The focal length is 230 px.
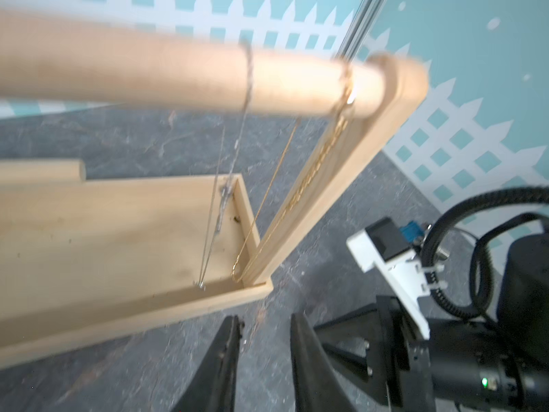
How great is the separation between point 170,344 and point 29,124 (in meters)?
0.337

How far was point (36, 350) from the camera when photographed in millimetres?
168

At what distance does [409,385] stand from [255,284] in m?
0.145

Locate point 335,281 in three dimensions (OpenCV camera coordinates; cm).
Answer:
(8.2, 9.5, 32.3)

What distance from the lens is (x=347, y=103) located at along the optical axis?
0.079m

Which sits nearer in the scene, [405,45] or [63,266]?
[63,266]

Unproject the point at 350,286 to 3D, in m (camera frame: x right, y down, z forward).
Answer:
(0.103, 0.103, 0.326)

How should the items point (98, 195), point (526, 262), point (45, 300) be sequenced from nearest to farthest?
point (526, 262)
point (45, 300)
point (98, 195)

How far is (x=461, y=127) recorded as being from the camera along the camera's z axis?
484 mm

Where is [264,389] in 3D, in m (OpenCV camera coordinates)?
(-0.011, 0.169, 0.231)

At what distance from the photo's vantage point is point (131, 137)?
33.7 cm

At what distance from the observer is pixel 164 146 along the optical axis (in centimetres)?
34.8

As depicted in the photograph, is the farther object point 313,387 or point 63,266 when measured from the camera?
point 63,266

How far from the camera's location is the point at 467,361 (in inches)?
7.08

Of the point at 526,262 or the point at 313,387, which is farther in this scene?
the point at 526,262

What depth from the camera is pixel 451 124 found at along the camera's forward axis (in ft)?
1.626

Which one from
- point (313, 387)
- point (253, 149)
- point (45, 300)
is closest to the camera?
point (313, 387)

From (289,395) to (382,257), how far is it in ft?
0.523

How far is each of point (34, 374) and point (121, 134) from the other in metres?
0.280

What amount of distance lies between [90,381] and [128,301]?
0.062 metres

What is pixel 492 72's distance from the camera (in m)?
0.427

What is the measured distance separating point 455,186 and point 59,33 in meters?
0.647

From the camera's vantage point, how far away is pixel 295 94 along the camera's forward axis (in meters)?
0.070

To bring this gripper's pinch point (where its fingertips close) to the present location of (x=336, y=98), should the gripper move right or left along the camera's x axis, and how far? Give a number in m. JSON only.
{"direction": "right", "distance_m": 0.026}

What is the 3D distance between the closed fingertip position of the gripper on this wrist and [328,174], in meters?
0.073

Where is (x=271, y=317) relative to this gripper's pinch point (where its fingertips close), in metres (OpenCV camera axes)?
(0.001, 0.072, 0.173)

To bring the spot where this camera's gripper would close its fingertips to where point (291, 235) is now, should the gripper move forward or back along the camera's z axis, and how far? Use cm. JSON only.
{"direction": "forward", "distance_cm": 6.4}
